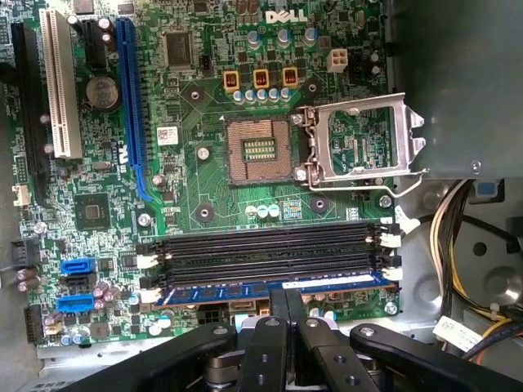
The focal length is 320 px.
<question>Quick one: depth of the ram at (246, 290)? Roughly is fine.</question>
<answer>Approximately 19 cm.</answer>
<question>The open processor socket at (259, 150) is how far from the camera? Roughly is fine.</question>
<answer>Approximately 21 cm.</answer>
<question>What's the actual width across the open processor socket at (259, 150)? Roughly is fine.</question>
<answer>Approximately 4 cm.</answer>
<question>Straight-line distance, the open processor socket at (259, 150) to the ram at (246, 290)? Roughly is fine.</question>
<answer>Approximately 9 cm.</answer>
